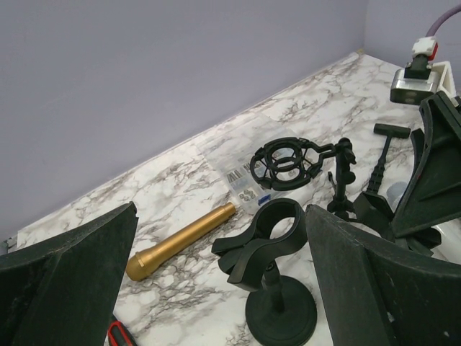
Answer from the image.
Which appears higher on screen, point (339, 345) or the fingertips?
The fingertips.
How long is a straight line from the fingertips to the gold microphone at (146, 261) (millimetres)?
About 406 millimetres.
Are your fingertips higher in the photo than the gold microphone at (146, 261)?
Yes.
